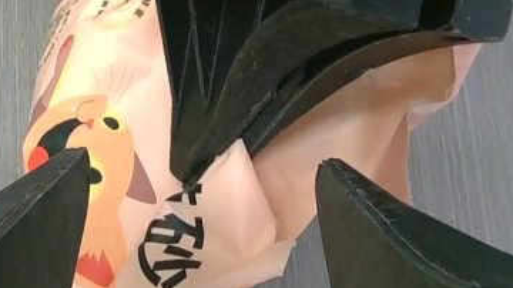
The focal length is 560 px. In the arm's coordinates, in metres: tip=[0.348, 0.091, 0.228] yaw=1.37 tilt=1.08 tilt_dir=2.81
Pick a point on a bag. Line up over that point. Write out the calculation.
Bag: pixel (126, 187)
Where the gripper would land: (155, 180)
Offset right in the picture ≈ -0.011 m
Offset up in the picture ≈ -0.002 m
Picture right, in the arm's axes = (cos(yaw), sin(yaw)) = (cos(1.37), sin(1.37)) = (0.199, 0.980)
Picture up, in the arm's axes = (-sin(yaw), cos(yaw)) = (-0.980, 0.199)
Move = offset right × picture right + offset up × picture up = -0.011 × (0.199, 0.980) + (-0.002) × (-0.980, 0.199) = (0.000, -0.011) m
New position = tip + move = (0.348, 0.091) + (0.000, -0.011) = (0.348, 0.080) m
Length of the move = √(0.000² + (-0.011)²) = 0.011 m
Lined up already (within 0.02 m)? 0.011 < 0.02, so yes
